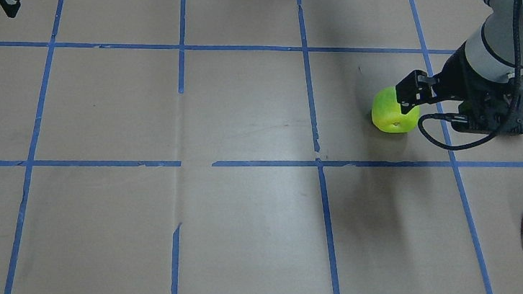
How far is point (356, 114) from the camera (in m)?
0.913
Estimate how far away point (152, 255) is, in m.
0.774
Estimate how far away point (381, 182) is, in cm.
85.5
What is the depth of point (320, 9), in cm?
103.6
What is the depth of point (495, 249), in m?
0.804
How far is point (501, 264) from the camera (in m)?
0.797
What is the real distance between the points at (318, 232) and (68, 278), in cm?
39.2
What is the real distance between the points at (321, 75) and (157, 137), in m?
0.330
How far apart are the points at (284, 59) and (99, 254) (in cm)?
47.9
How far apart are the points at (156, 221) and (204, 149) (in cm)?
14.5
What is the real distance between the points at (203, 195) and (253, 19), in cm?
37.6
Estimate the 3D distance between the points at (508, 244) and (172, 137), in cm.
57.6
